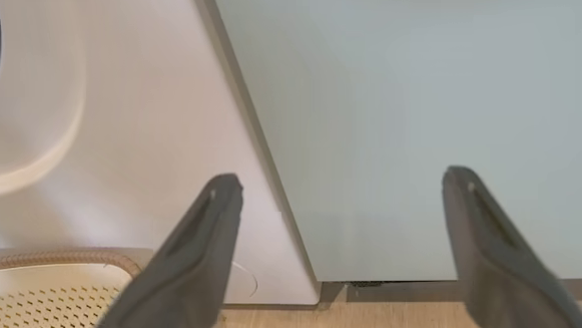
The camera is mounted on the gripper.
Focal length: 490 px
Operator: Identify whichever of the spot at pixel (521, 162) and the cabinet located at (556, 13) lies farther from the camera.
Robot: the spot at pixel (521, 162)
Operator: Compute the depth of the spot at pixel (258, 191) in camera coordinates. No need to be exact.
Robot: around 41 centimeters
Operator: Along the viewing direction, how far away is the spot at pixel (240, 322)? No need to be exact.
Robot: around 59 centimeters
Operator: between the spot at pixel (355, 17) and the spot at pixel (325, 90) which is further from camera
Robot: the spot at pixel (325, 90)
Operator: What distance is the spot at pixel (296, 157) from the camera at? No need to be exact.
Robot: around 37 centimeters
